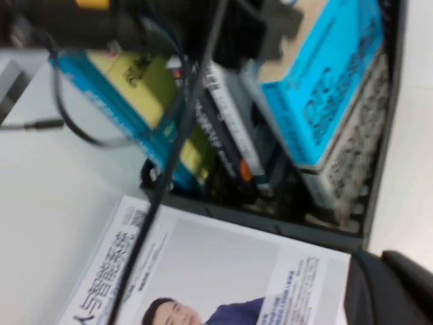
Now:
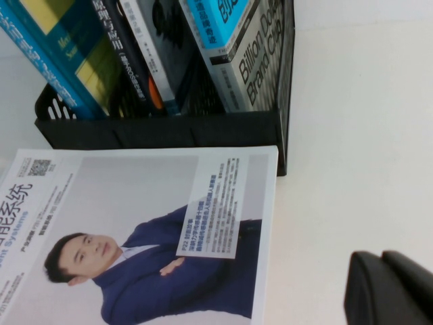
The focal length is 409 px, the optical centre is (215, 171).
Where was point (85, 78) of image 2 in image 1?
[184, 156]
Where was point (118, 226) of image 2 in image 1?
[202, 301]
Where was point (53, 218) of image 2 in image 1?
[150, 276]
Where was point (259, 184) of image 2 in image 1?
[334, 292]
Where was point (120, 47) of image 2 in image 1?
[220, 145]
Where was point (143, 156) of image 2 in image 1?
[229, 230]
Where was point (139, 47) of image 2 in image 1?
[235, 142]
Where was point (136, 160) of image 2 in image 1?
[223, 233]
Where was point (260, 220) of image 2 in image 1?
out of view
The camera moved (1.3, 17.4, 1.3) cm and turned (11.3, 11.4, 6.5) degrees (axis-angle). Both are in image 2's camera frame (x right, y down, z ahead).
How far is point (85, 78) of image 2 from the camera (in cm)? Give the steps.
Same point in image 1: (184, 156)
Lens distortion: small
With the camera's turn undone = (184, 156) rotated by (-11.3, -11.4, -6.5) degrees = (102, 247)
Disparity in y = 247 - 78 = 169 px
Pixels from centre = 247 - 171 = 76 px
Depth = (focal length · move down - pixels from centre · move ahead) / disparity = (409 · 17.4 - 76 · 1.3) / 169 = (7116.6 - 98.8) / 169 = 7017.8 / 169 = 41.5 cm
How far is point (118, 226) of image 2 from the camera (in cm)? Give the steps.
Same point in image 1: (202, 301)
Lens distortion: small
With the camera's turn undone = (202, 301) rotated by (-11.3, -11.4, -6.5) degrees = (136, 407)
Disparity in y = 407 - 226 = 181 px
Pixels from centre = 407 - 171 = 236 px
Depth = (focal length · move down - pixels from centre · move ahead) / disparity = (409 · 17.4 - 236 · 1.3) / 181 = (7116.6 - 306.8) / 181 = 6809.8 / 181 = 37.6 cm
